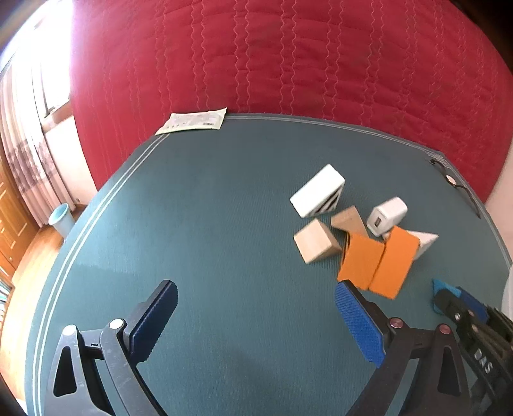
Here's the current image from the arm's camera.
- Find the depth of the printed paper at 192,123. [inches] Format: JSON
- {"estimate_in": 14.3}
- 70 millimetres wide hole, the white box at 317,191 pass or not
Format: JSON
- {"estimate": true}
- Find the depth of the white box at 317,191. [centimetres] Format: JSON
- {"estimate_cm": 19.0}
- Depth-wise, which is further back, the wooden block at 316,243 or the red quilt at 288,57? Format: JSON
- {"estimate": "red quilt"}
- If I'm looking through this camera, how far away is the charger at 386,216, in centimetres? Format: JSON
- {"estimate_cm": 15.9}
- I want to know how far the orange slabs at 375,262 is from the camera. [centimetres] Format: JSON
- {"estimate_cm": 13.9}
